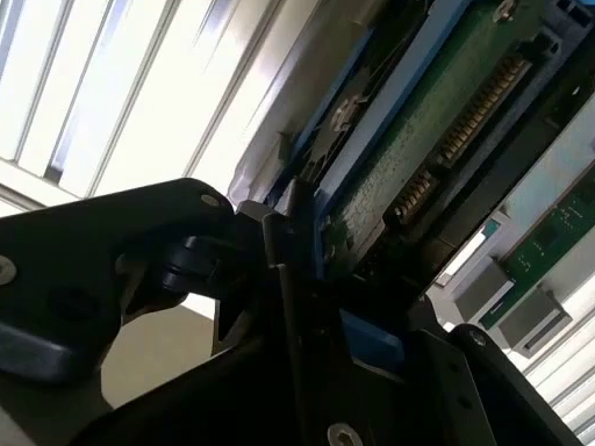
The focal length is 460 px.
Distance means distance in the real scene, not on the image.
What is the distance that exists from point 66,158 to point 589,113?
0.869 ft

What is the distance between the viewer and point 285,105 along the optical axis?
22.6 cm

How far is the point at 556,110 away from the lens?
3.45 inches

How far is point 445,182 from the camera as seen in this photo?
97 millimetres

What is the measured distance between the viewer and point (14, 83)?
0.746 ft

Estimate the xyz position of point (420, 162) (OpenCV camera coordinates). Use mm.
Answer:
(26, -13, 98)

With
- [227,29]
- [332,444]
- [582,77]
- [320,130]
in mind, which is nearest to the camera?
[332,444]

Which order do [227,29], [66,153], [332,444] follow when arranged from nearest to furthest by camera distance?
[332,444], [227,29], [66,153]

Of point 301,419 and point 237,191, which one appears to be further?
point 237,191

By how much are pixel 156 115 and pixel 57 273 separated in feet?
0.58

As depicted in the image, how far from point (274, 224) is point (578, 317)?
0.856 feet

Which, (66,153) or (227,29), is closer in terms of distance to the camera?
(227,29)

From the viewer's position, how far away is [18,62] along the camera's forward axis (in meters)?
0.22

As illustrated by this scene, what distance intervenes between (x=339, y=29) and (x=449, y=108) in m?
0.13

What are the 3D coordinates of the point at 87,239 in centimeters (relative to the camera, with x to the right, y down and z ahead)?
(-3.6, 0.3, 7.9)

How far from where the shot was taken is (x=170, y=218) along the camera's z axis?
9.2cm

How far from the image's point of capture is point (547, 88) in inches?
3.43

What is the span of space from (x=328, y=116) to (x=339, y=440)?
0.439 feet

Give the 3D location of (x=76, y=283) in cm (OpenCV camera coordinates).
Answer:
(-3.4, 0.9, 7.1)

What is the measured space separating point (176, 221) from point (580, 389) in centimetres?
33.7

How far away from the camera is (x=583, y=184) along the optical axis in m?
0.23

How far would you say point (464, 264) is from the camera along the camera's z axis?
25.0 centimetres

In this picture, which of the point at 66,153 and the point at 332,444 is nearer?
the point at 332,444
